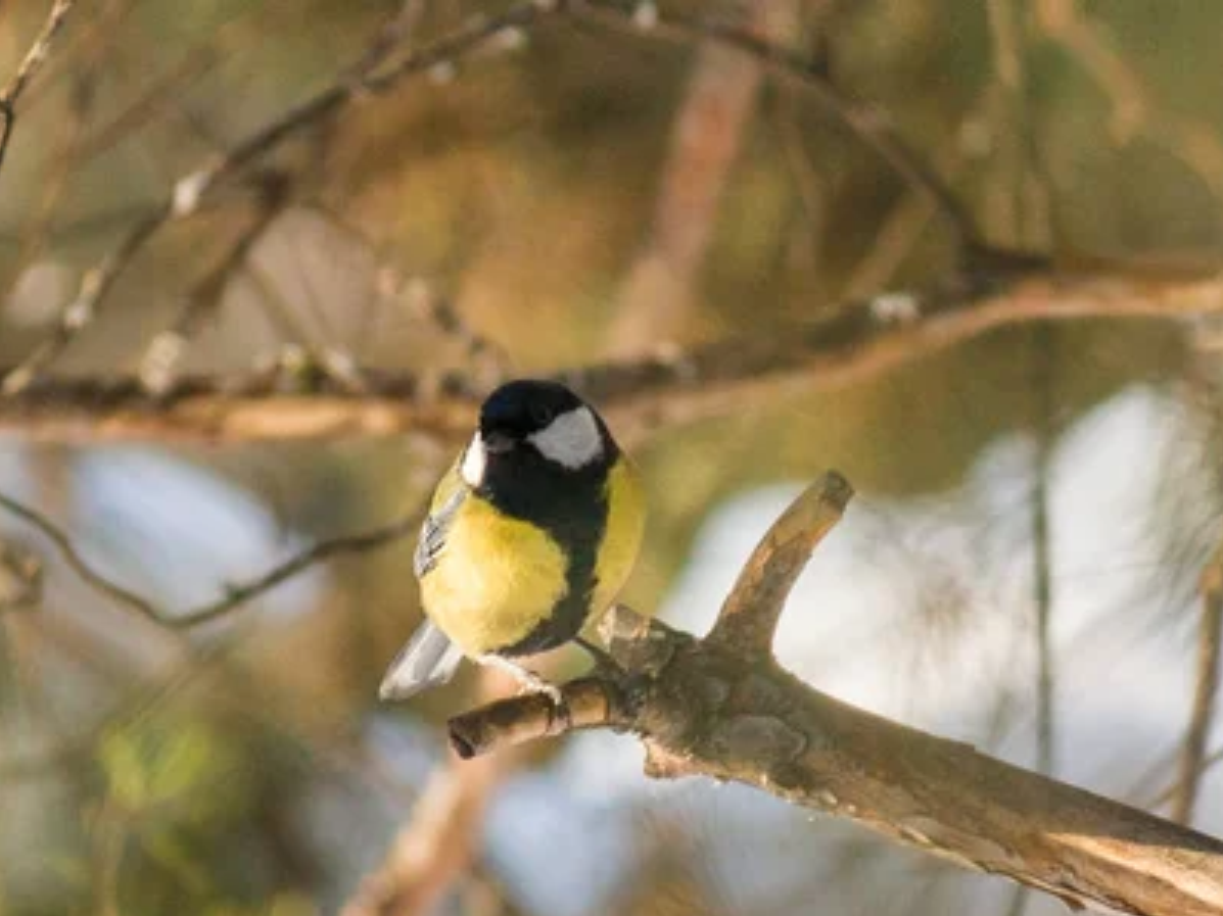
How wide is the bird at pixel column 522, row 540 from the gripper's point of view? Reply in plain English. Looks like 5.3 cm.
